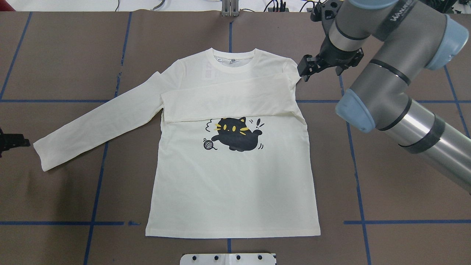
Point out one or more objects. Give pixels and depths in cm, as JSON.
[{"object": "grey aluminium frame post", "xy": [230, 8], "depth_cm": 98.9}]
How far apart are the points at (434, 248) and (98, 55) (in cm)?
127.3
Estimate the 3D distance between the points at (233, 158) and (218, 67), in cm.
34.4
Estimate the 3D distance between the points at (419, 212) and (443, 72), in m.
0.54
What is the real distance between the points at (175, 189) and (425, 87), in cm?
94.7
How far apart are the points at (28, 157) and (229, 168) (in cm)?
64.1
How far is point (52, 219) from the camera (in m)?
0.76
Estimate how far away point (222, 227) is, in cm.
75.1
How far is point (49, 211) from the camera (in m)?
0.76
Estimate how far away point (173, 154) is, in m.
0.83
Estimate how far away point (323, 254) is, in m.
0.73
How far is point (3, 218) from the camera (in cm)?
75.2
